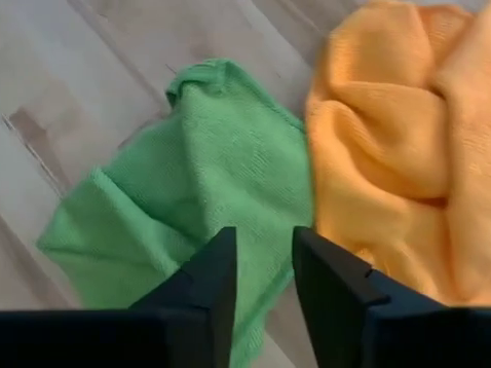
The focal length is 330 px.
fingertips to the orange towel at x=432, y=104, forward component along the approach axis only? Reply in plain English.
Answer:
To be level with the orange towel at x=432, y=104, the gripper must still advance 8.1 centimetres.
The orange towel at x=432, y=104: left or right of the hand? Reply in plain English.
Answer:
To bring the tool in line with the orange towel at x=432, y=104, nudge it right.
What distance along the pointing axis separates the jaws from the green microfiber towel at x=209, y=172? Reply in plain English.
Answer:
The forward offset of the green microfiber towel at x=209, y=172 from the gripper's fingertips along the gripper's pointing direction is 6.2 centimetres.
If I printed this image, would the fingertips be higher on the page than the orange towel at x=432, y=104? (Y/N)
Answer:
N.
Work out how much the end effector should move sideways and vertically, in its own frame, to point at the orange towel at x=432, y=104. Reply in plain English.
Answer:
The sideways and vertical offset from the gripper's axis to the orange towel at x=432, y=104 is 9.2 centimetres right and 3.4 centimetres up.
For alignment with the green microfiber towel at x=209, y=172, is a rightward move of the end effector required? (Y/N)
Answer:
N
